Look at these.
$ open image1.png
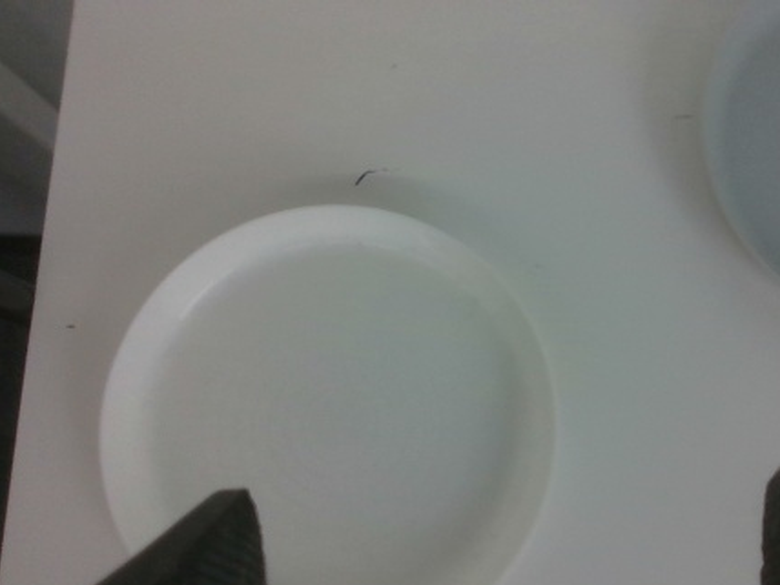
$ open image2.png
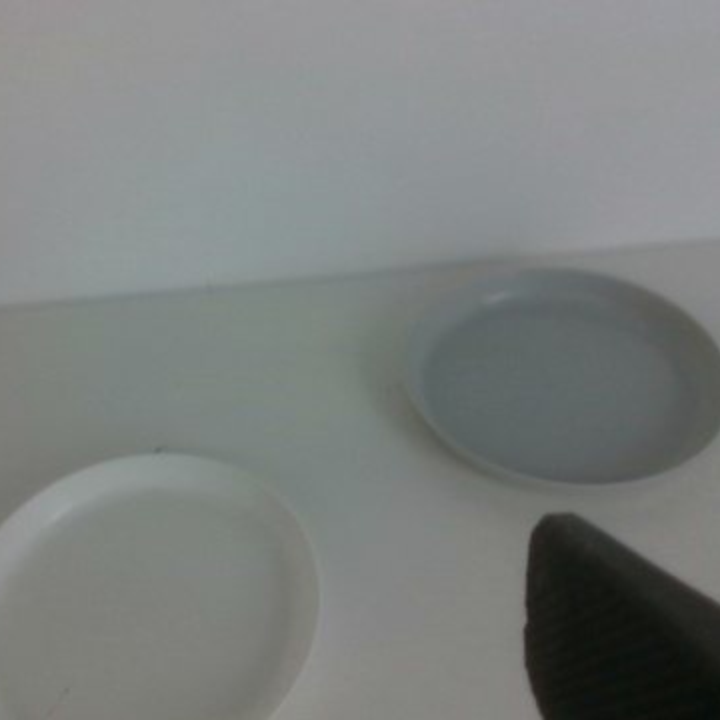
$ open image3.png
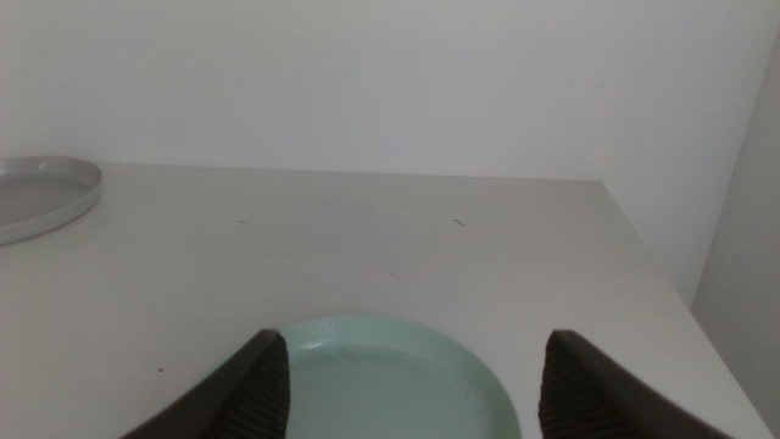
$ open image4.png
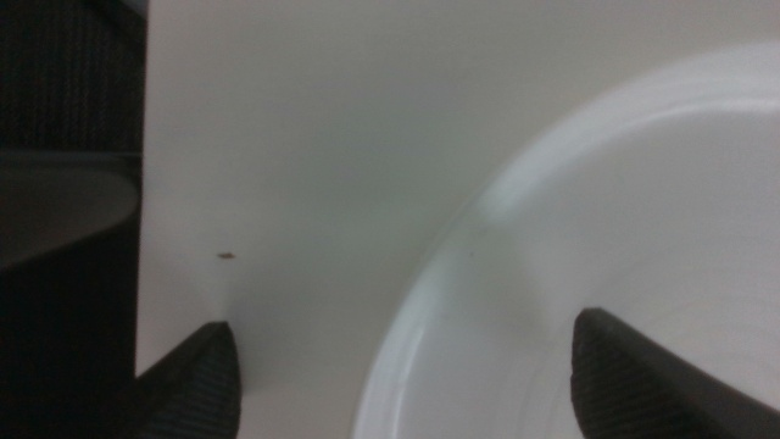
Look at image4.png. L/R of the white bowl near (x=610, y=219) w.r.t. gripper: right
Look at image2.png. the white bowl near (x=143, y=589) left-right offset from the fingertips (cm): left by 5
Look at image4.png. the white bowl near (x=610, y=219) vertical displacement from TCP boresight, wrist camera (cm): up by 2
